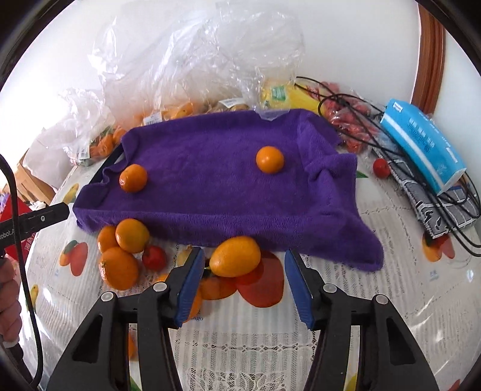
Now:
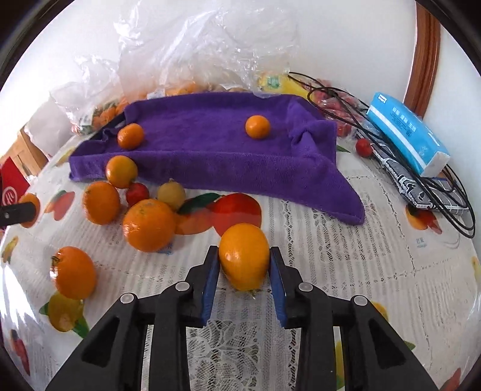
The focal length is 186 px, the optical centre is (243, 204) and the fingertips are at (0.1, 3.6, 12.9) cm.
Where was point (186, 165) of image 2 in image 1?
[200, 227]
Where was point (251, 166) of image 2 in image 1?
[270, 228]
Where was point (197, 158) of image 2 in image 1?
[211, 223]
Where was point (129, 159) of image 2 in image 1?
[138, 222]
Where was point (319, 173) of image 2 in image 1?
[341, 228]
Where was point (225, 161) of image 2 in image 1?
[242, 224]
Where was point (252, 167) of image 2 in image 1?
[271, 229]
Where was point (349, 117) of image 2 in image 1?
[364, 131]
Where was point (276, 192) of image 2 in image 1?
[296, 246]
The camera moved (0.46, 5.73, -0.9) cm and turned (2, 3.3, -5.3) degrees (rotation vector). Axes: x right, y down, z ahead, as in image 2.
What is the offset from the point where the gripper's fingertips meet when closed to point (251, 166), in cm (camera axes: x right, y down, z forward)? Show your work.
Same point in image 1: (270, 228)
Lens distortion: small
Without the rotation = (270, 228) rotated by (-2, -3.3, 5.3) degrees = (257, 236)
Parallax in y = 236 - 166 = 70 px
Pixels from centre = 236 - 204 = 32 px
Depth = (focal length * move down - pixels from centre * move ahead) / parallax = (186 * 5.73 - 32 * (-0.9)) / 70 = (1065.78 - (-28.8)) / 70 = 1094.58 / 70 = 15.6 cm
Right of the camera = (x - centre x) * depth / focal length = (251 - 243) * 15.6 / 186 = 0.7 cm
Down from the camera = (y - centre y) * depth / focal length = (166 - 204) * 15.6 / 186 = -3.2 cm
Offset = (right, down, depth) - fingertips = (0.7, -3.2, 15.6) - (0.1, 3.6, 12.9) = (0.6, -6.8, 2.7) cm
Would closing now pinch that exact spot? no
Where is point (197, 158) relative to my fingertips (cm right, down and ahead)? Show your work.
Same point in image 1: (211, 223)
Lens distortion: small
Without the rotation = (211, 223) rotated by (-2, -3.3, 5.3) degrees = (198, 226)
Parallax in y = 226 - 158 = 68 px
Pixels from centre = 226 - 204 = 22 px
Depth = (focal length * move down - pixels from centre * move ahead) / parallax = (186 * 5.73 - 22 * (-0.9)) / 68 = (1065.78 - (-19.8)) / 68 = 1085.58 / 68 = 16.0 cm
Right of the camera ~ -4.2 cm
Down from the camera ~ -4.2 cm
Offset = (right, down, depth) - fingertips = (-4.2, -4.2, 16.0) - (0.1, 3.6, 12.9) = (-4.3, -7.8, 3.1) cm
Would closing now pinch that exact spot? no
